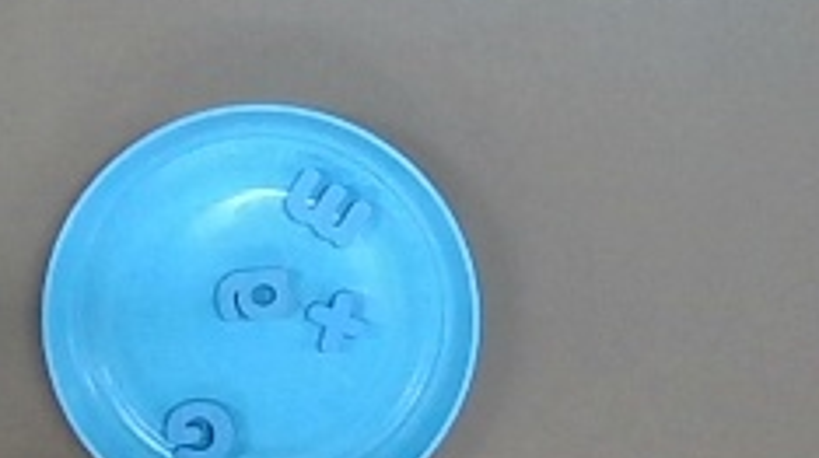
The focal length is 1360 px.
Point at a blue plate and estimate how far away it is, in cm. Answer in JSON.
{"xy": [257, 284], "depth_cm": 62.9}
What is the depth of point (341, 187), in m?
0.62
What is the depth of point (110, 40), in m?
0.61
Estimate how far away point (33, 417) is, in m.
0.65
